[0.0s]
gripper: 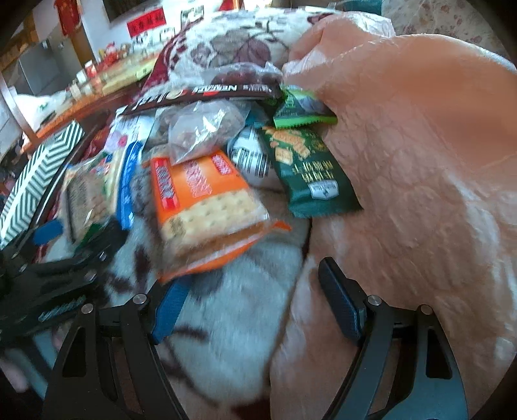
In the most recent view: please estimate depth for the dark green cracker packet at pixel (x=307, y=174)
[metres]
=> 0.123
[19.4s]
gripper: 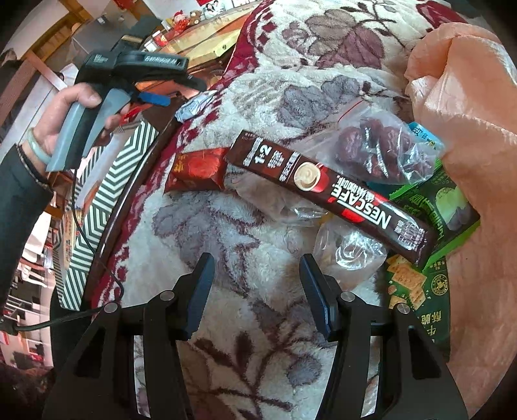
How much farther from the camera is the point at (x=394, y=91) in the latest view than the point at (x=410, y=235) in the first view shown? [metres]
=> 0.099
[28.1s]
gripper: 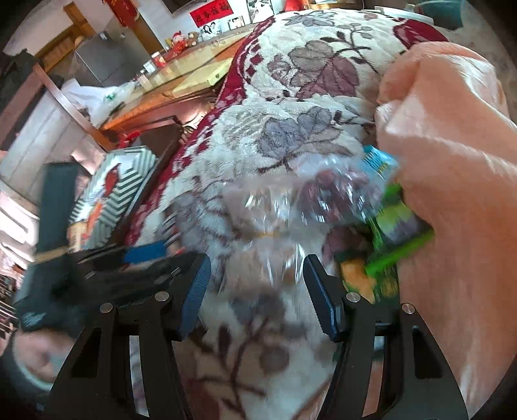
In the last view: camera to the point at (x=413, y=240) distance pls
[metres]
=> 0.107
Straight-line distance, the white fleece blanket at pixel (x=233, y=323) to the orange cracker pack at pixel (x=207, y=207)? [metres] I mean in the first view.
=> 0.068
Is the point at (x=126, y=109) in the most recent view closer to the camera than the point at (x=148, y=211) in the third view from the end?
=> No.
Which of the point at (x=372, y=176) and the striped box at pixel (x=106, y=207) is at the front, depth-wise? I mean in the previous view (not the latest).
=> point at (x=372, y=176)
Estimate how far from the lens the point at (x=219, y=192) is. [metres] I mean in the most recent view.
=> 0.228
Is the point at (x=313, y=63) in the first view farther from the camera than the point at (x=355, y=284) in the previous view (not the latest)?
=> Yes.
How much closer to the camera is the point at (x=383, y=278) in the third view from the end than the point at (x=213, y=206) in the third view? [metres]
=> 0.130
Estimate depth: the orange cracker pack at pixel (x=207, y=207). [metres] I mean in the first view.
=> 0.103
